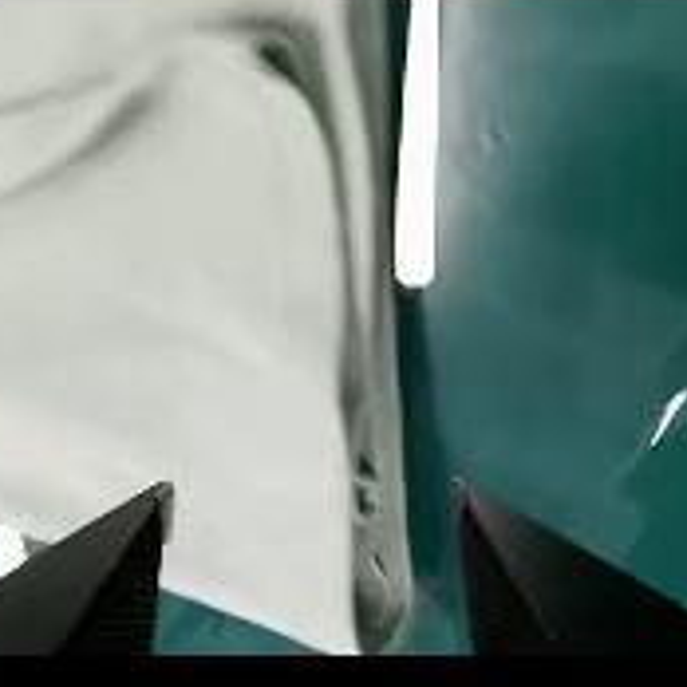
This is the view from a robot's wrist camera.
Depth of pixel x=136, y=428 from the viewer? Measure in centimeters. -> 27.4 cm
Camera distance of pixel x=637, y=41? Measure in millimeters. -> 179 mm
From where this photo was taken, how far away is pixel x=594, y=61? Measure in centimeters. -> 18.4 cm
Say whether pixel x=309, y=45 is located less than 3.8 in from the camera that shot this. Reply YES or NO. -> NO
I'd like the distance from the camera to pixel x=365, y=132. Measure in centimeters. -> 19.8 cm
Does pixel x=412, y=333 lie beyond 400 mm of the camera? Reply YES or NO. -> NO
